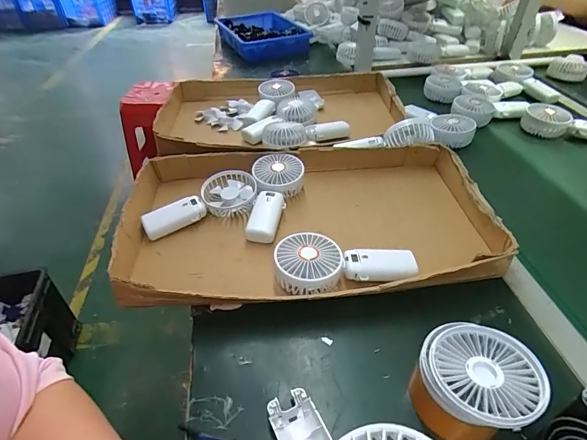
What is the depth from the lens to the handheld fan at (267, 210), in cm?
59.9
